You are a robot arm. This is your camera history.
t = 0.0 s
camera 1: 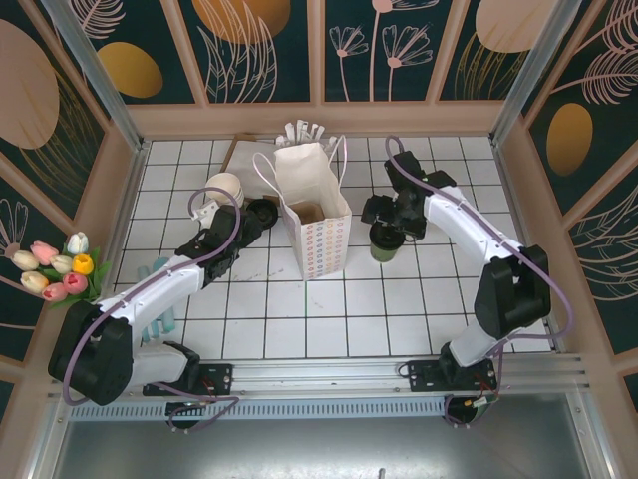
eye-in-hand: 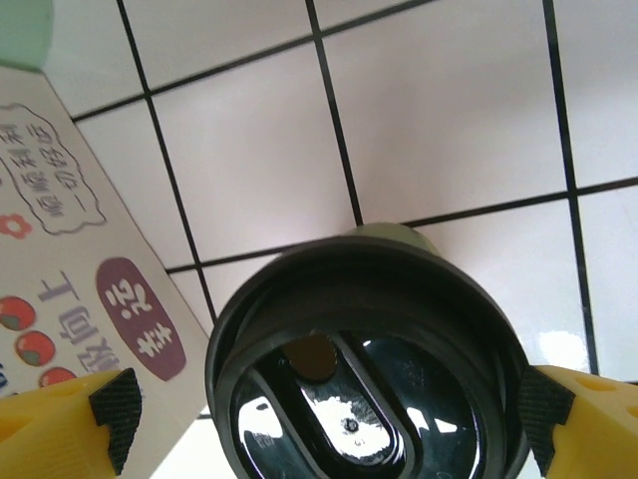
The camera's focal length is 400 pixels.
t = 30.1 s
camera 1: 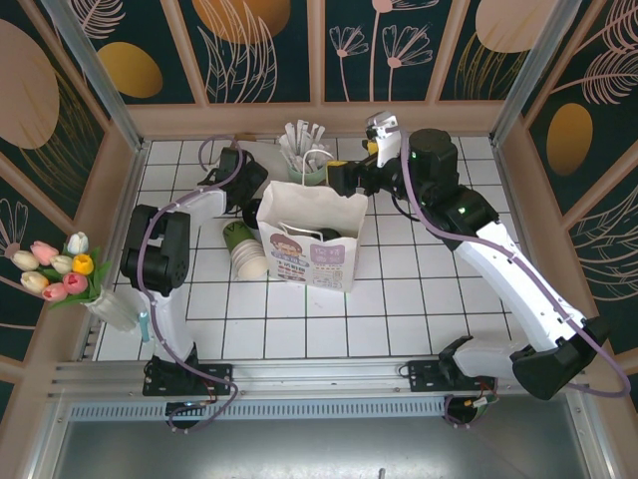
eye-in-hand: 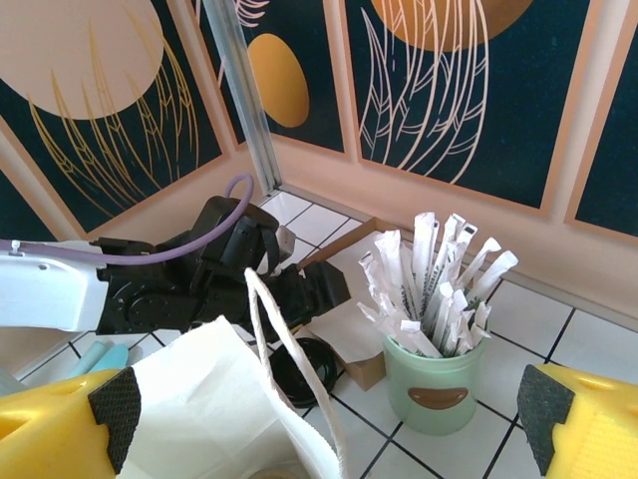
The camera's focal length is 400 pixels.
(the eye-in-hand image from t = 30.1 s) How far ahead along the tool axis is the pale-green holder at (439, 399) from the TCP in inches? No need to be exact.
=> Approx. 8 in.
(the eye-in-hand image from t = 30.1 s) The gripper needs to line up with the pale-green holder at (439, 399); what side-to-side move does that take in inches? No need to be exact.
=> I'd say 5 in right.
